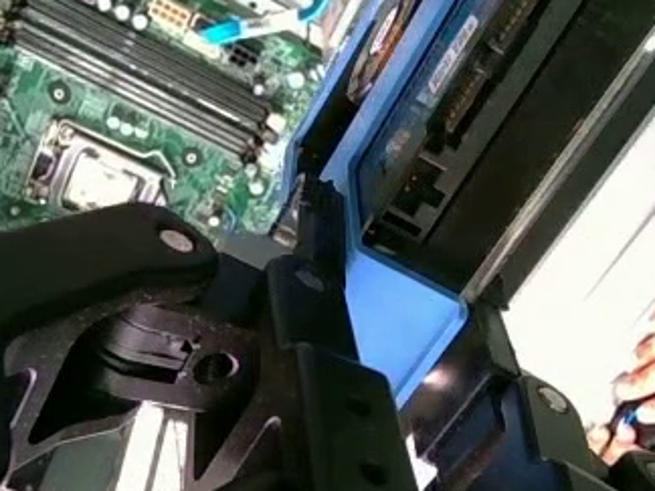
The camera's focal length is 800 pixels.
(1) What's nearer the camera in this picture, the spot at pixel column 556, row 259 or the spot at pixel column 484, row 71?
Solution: the spot at pixel column 484, row 71
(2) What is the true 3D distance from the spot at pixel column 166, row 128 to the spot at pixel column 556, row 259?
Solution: 247 millimeters
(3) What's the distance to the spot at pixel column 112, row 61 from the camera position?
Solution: 419 millimeters
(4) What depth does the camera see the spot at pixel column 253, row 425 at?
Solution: 99 millimeters
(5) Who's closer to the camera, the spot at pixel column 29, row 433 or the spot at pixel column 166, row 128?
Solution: the spot at pixel column 29, row 433
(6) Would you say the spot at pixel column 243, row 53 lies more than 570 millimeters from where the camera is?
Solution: nope
